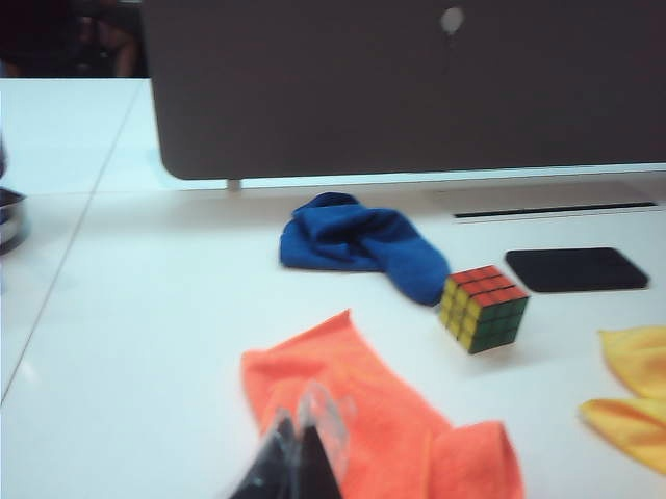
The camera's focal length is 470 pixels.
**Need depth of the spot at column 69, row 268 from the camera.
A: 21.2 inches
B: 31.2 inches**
A

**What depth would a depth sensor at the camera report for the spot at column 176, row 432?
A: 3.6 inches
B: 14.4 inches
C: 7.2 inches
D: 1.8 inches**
B

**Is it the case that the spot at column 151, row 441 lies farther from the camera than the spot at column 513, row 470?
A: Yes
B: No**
A

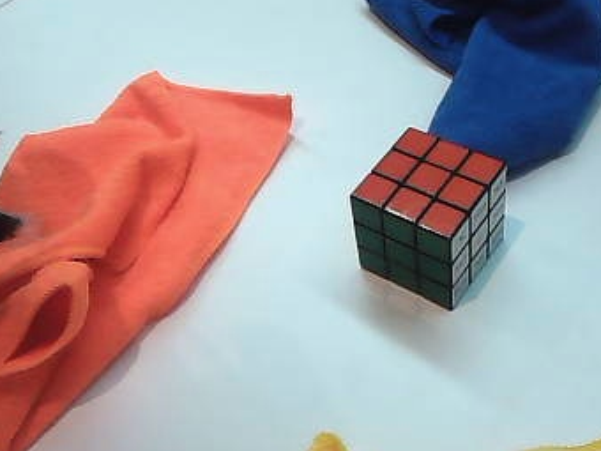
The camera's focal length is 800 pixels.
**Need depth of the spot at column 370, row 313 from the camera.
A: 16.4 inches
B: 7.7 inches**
A

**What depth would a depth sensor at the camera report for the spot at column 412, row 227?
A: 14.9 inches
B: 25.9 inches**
A

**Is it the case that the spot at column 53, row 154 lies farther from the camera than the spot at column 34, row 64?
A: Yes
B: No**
B

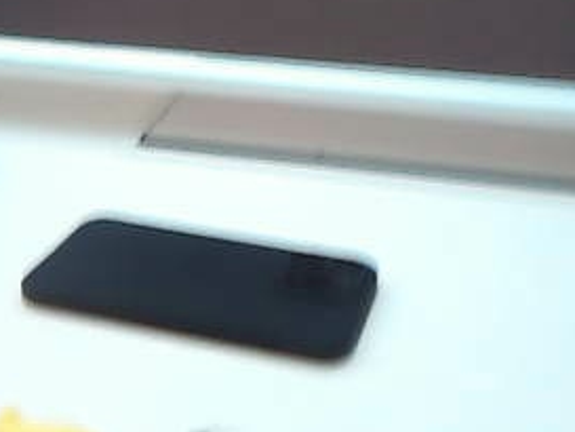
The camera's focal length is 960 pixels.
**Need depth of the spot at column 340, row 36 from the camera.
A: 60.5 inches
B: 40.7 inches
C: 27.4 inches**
C

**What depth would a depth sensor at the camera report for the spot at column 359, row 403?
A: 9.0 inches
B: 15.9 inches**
B

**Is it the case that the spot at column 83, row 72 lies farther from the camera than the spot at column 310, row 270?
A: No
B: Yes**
B

